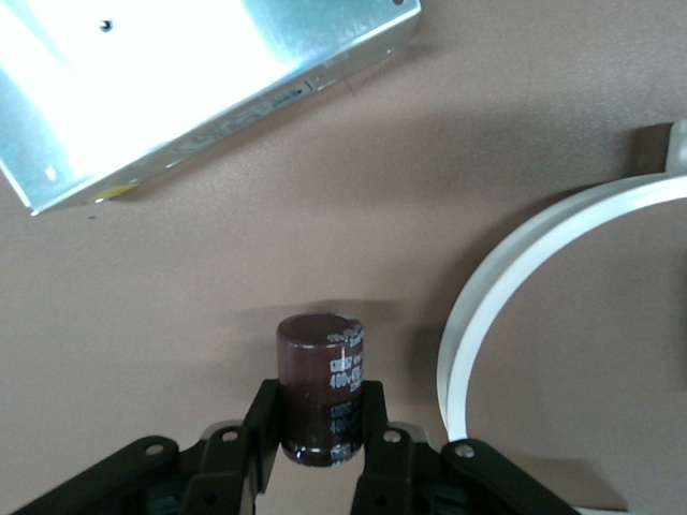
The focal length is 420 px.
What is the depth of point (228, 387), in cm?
18.4
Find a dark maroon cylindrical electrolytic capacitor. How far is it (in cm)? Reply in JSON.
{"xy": [318, 346], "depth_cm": 13.4}
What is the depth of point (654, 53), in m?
0.143
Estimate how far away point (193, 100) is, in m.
0.117
